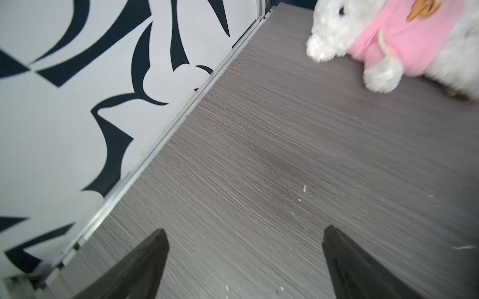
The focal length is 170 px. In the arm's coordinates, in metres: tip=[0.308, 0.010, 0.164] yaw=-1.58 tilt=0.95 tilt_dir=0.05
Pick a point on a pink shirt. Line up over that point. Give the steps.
Pink shirt: pixel (415, 39)
Where the gripper would land: (252, 237)
Offset right in the picture ≈ 0.255 m
Offset up in the picture ≈ 0.247 m
Picture right, in the arm's axes = (cos(yaw), sin(yaw)) = (cos(-1.58), sin(-1.58)) = (-0.009, -1.000)
Picture up, in the arm's axes = (-sin(yaw), cos(yaw)) = (1.000, -0.009)
Move = offset right × picture right + offset up × picture up = 0.255 × (-0.009, -1.000) + 0.247 × (1.000, -0.009) = (0.245, -0.257) m
New position = tip + move = (0.308, 0.010) + (0.245, -0.257) = (0.553, -0.247) m
Length of the move = √(0.245² + (-0.257)²) = 0.355 m
Lined up already (within 0.02 m)? 0.355 ≥ 0.02, so no
